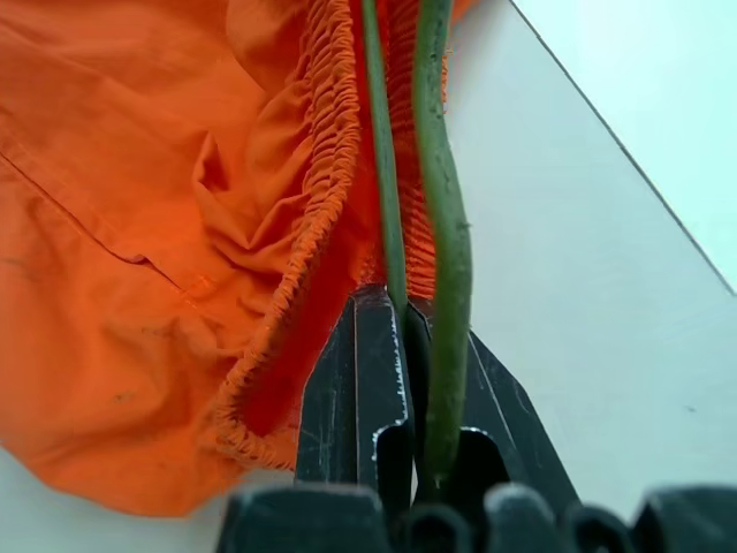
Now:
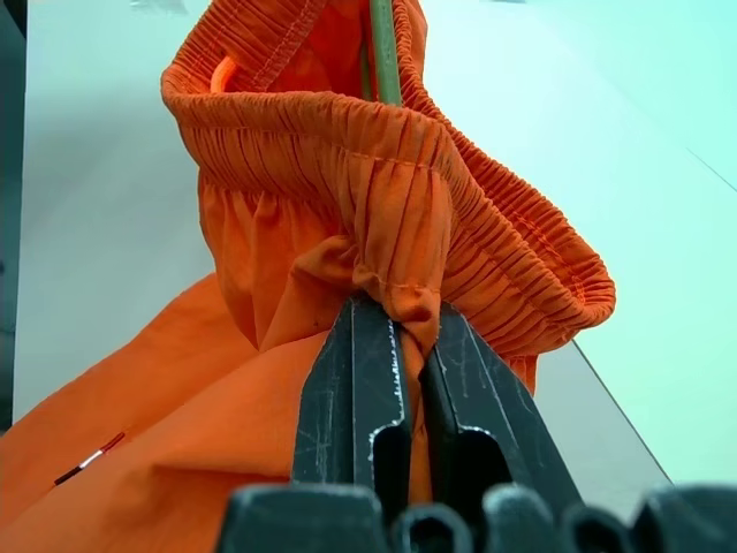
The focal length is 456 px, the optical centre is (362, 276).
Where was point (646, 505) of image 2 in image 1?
on the gripper
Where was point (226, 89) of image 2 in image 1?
out of view
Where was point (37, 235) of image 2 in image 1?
out of view
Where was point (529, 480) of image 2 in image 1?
on the gripper
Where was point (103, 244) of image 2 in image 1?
out of view
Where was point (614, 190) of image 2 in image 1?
out of view
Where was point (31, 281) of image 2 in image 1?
out of view
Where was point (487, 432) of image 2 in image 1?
on the gripper
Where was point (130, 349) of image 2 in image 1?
out of view
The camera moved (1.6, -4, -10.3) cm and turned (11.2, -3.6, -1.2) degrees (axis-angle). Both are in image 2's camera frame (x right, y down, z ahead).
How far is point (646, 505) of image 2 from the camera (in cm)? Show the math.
Same point in image 1: it moves with the camera, so can't triangulate
Depth ≈ 4.9 cm
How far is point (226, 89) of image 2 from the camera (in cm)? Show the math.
Same point in image 1: out of view, so can't triangulate
Depth ≈ 13.9 cm
